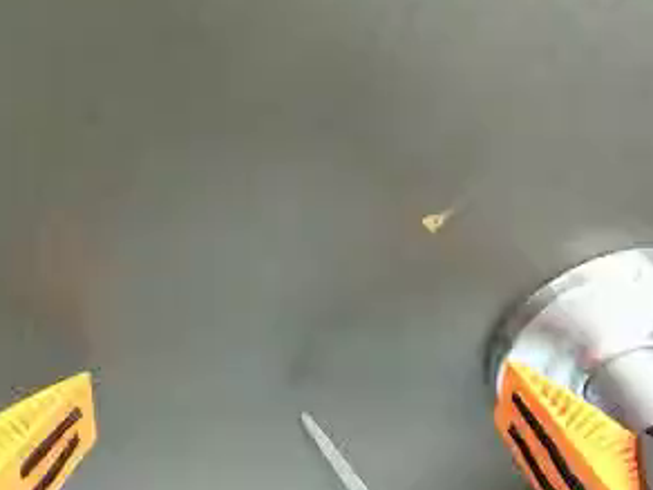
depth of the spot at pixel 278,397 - 20.2 centimeters
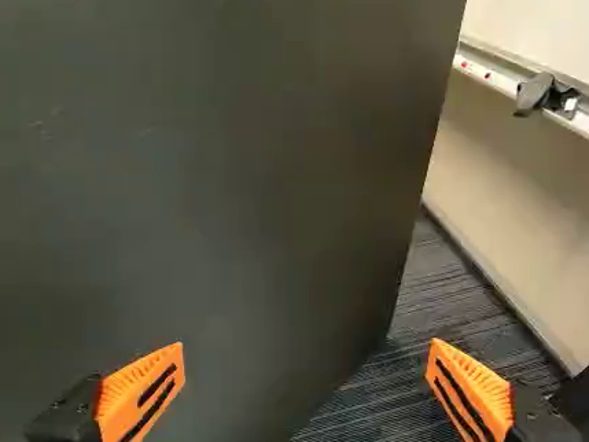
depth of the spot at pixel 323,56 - 37.1 centimeters
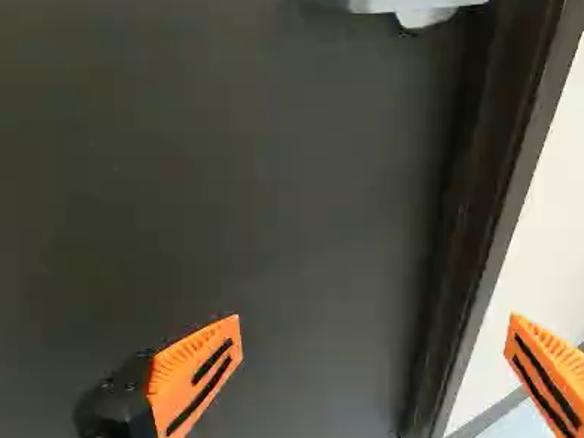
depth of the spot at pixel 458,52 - 34.5 centimeters
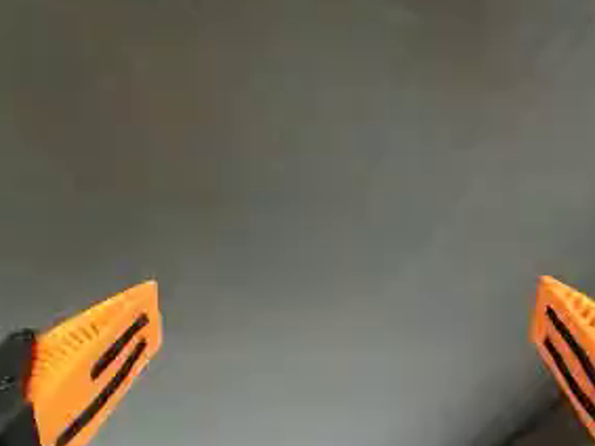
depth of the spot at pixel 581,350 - 14.5 centimeters
